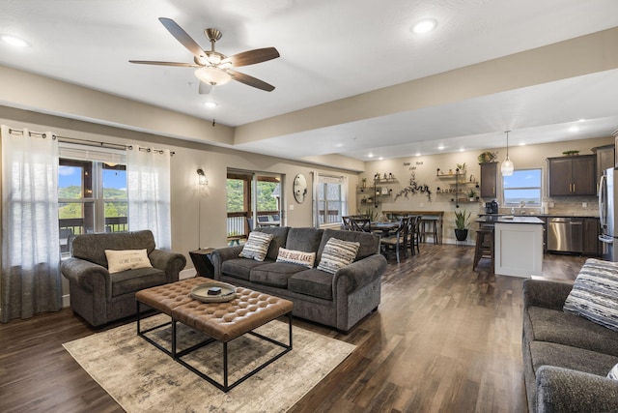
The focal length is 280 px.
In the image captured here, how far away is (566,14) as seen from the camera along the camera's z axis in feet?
7.21

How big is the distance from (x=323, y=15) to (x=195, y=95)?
2278mm

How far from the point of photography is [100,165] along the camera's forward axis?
403cm

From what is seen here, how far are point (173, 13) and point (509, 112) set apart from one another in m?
3.78

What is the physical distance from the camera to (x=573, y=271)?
5.05 meters

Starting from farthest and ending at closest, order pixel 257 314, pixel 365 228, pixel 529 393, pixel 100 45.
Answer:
pixel 365 228, pixel 100 45, pixel 257 314, pixel 529 393

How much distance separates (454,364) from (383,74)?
293 centimetres

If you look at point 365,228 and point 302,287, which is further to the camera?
point 365,228

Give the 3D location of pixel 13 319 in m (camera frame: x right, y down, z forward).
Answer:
(-3.31, 1.26, 3.16)

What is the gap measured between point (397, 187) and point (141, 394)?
8692 millimetres

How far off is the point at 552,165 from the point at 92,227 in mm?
9449

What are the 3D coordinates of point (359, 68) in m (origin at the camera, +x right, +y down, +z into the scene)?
(0.54, -1.48, 3.03)

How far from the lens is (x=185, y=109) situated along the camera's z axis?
14.3ft

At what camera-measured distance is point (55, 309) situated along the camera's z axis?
3.41 metres

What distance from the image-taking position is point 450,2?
6.63ft

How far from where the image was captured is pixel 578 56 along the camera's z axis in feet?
8.34

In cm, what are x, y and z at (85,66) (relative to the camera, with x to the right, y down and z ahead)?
(-235, -147, 297)

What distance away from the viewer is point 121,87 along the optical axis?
138 inches

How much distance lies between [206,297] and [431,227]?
309 inches

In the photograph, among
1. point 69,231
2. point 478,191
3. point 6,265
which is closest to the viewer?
point 6,265

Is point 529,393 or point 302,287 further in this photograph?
point 302,287

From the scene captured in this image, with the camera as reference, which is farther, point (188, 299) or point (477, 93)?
point (477, 93)

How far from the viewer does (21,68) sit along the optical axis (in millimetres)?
3012
